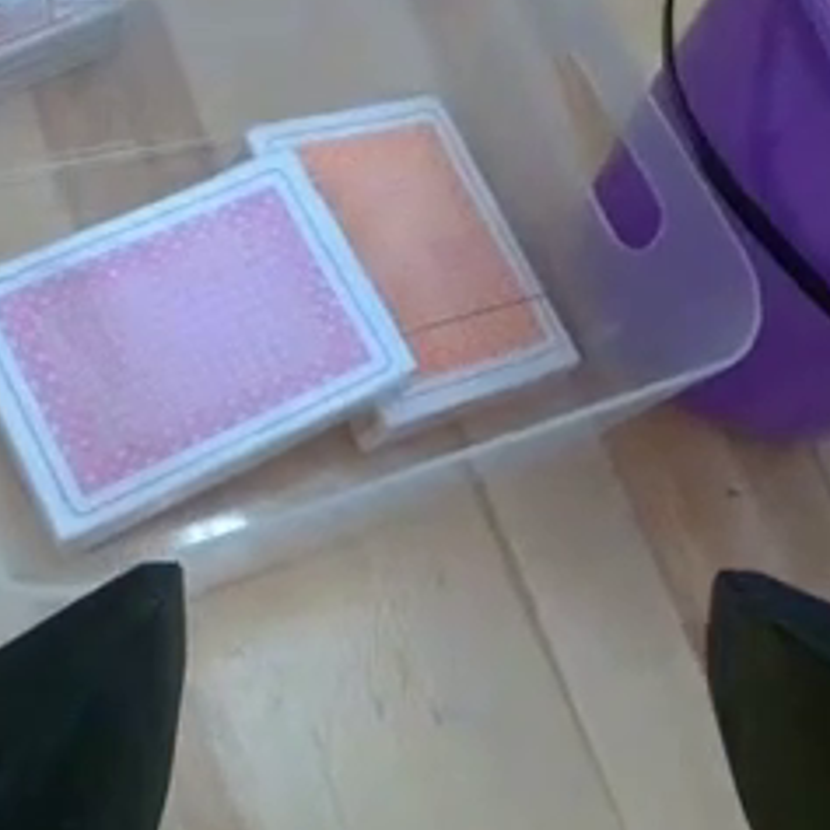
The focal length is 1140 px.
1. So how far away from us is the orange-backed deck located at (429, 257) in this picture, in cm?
31.2 centimeters
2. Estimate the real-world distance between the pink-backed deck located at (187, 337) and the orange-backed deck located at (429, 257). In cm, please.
8.0 centimeters
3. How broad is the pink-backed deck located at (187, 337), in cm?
9.3 centimeters
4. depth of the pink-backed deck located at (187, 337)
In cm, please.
26.4 centimeters
